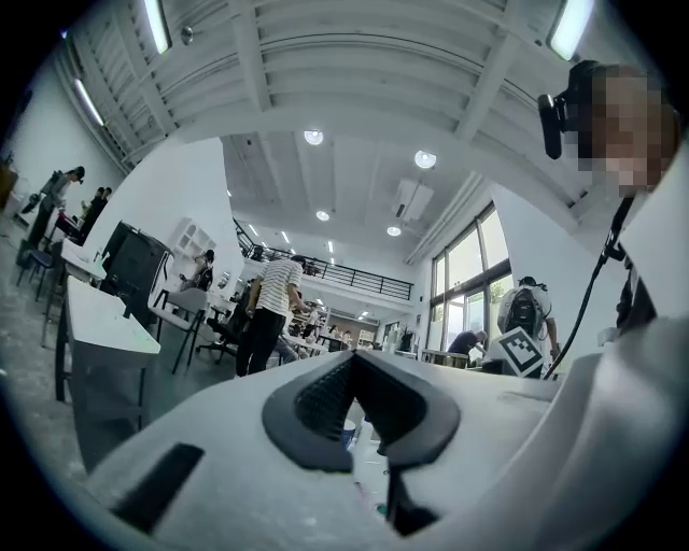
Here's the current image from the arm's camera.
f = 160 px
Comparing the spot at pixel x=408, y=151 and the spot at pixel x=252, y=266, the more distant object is the spot at pixel x=252, y=266.
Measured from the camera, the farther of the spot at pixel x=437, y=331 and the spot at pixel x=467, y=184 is the spot at pixel x=437, y=331.
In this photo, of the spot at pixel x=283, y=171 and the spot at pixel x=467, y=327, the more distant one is the spot at pixel x=283, y=171.
